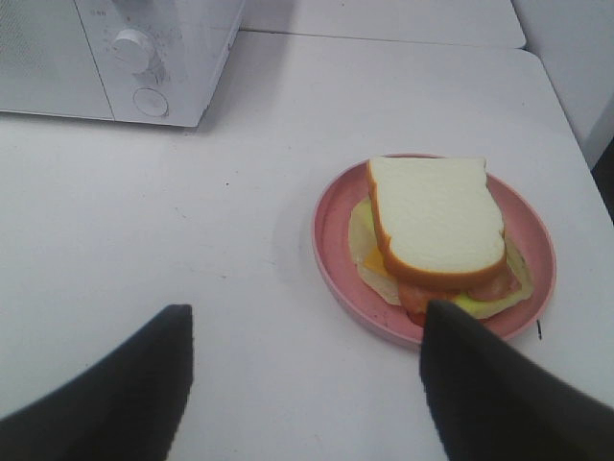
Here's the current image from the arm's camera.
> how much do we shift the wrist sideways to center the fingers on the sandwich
Approximately 10.2 cm right.
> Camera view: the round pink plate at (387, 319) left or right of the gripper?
From what I can see, right.
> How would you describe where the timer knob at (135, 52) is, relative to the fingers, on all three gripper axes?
Move 14.8 cm left, 5.1 cm up and 36.5 cm forward.
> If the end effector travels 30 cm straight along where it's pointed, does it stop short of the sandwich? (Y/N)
N.
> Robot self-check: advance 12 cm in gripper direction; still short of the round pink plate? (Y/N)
Y.
